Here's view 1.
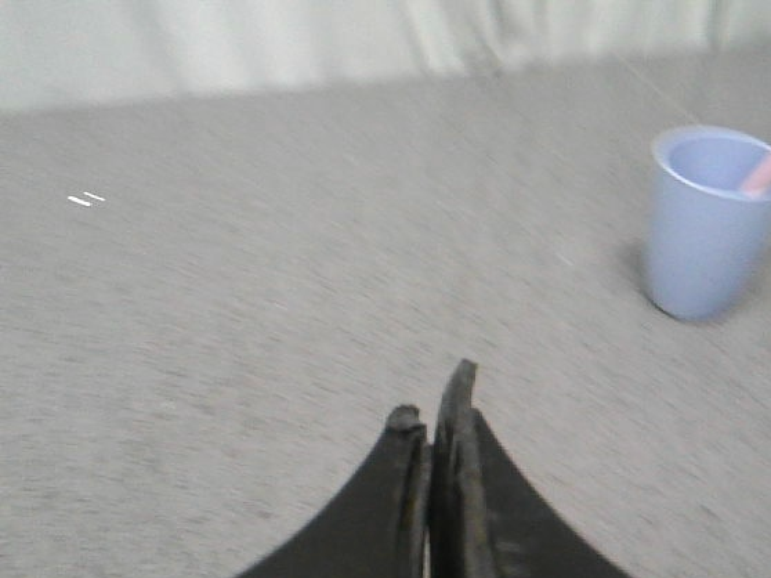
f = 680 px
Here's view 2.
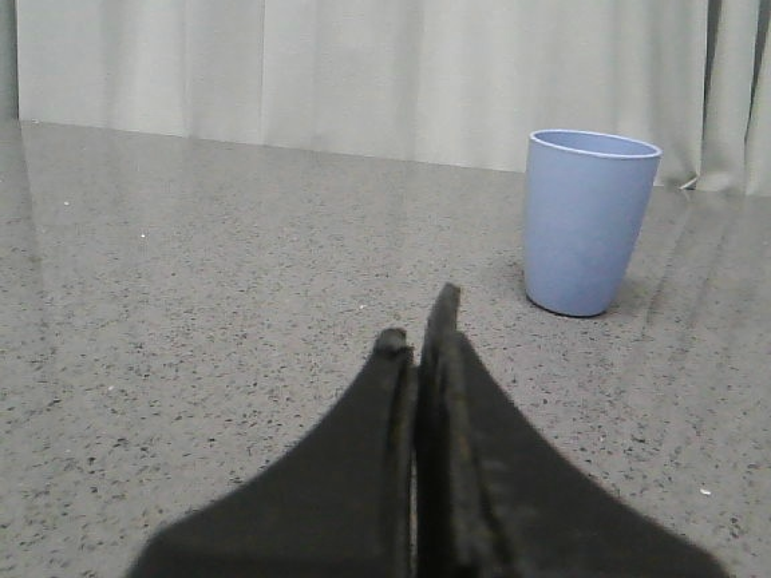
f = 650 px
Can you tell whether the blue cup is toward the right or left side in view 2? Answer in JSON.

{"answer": "right"}

